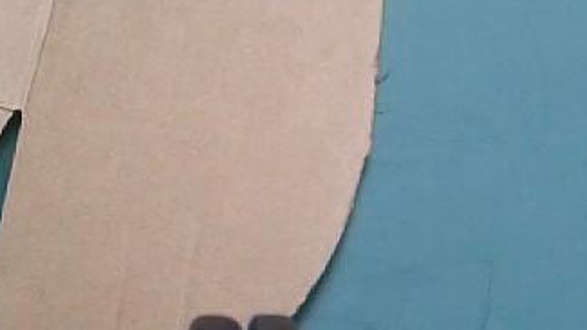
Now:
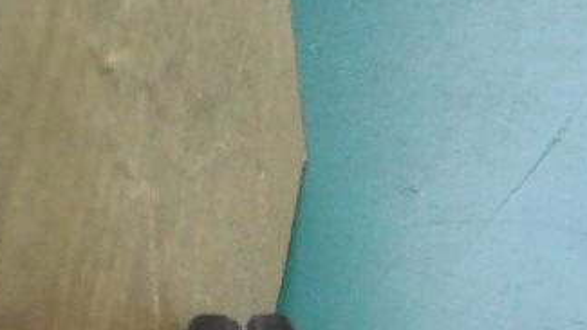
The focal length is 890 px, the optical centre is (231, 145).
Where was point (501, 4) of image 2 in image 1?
out of view
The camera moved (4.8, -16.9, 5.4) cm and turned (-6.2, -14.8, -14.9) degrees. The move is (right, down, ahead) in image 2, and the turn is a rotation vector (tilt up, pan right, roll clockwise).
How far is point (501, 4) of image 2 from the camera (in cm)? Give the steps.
Same point in image 1: out of view, so can't triangulate
Depth by eye ≈ 24.2 cm
